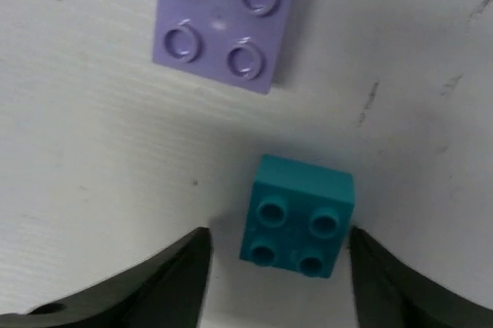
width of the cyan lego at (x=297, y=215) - 32 mm
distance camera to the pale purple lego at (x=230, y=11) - 95 mm
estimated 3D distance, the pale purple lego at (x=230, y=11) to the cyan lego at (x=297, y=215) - 59 mm
